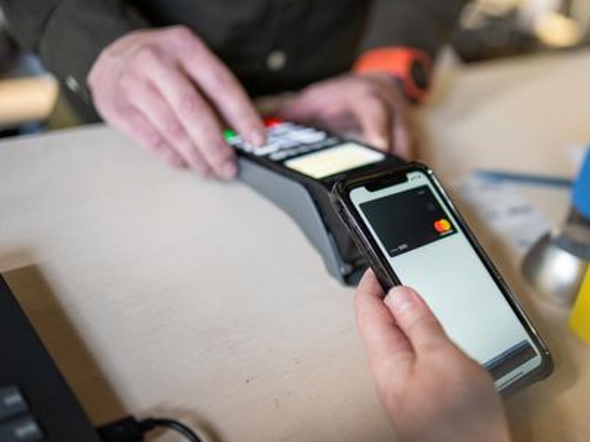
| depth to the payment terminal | 25 inches |
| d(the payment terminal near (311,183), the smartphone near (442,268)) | 5 inches |
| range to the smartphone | 23 inches |
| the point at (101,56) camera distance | 29 inches |
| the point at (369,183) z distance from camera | 23 inches |
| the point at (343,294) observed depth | 25 inches |
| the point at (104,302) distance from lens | 23 inches |
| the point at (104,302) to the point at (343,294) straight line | 6 inches |
